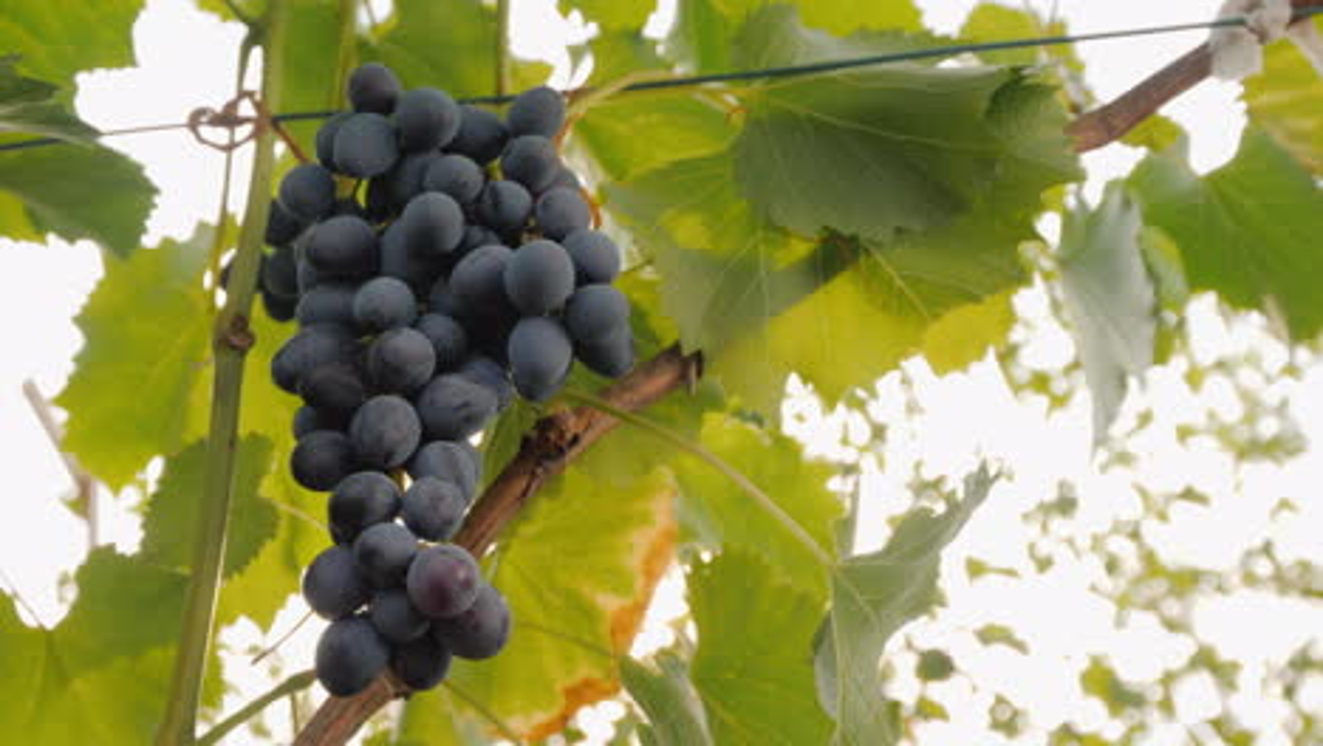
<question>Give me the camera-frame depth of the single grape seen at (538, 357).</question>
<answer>46.5 centimetres.</answer>
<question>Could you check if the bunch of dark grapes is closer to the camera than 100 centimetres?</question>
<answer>Yes.</answer>
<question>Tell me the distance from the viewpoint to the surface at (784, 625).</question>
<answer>59.9 centimetres.</answer>
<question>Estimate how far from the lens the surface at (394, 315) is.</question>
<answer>47.4 centimetres.</answer>
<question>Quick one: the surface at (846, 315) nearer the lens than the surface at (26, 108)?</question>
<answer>No.</answer>
